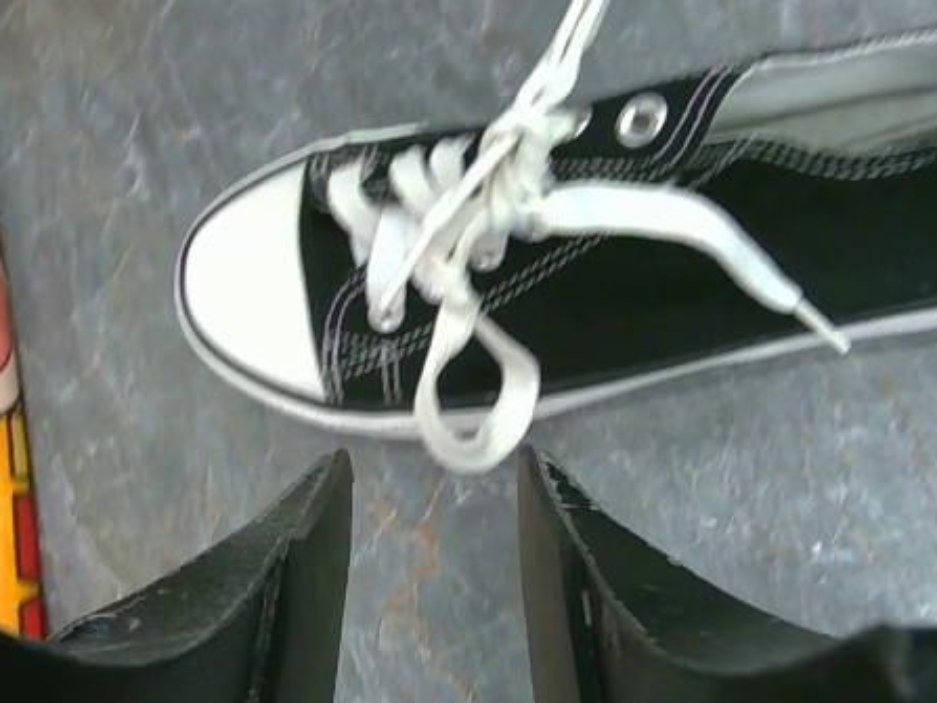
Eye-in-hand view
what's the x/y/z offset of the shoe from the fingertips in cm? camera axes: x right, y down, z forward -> (10.1, -5.9, 2.5)
